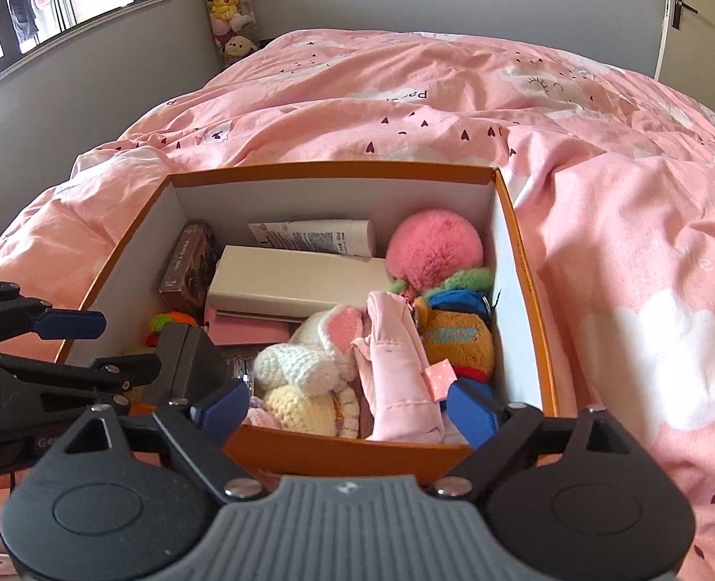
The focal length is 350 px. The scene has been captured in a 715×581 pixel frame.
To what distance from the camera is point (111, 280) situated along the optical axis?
0.229 m

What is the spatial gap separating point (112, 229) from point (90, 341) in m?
0.193

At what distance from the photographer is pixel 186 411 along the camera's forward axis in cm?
8.6

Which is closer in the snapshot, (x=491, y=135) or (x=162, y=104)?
(x=491, y=135)

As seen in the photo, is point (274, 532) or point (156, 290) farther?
point (156, 290)

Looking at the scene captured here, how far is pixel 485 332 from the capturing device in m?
0.240

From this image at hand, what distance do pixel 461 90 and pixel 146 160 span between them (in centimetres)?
54.9

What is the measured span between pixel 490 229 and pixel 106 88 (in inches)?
67.98

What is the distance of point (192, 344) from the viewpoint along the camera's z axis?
22.5 cm

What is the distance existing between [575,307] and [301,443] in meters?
0.240

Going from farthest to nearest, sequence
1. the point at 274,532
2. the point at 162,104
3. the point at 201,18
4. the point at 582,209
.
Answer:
the point at 201,18 > the point at 162,104 > the point at 582,209 > the point at 274,532

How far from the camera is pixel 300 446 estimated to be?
0.146 meters

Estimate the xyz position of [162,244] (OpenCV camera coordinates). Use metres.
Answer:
(-0.182, -0.044, 0.297)

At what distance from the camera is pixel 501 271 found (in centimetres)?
25.1

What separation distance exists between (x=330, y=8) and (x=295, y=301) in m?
2.061

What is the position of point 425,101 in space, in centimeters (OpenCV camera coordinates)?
(12.0, -32.8, 55.2)

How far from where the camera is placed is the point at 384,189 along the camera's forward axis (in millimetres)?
289

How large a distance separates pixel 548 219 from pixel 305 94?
503 mm

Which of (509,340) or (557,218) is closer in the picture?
(509,340)

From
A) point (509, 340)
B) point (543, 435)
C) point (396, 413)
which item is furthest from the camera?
point (509, 340)

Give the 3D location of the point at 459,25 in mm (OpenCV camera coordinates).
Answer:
(552, -1420, 1469)

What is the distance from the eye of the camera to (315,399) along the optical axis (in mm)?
204

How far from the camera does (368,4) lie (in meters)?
1.499
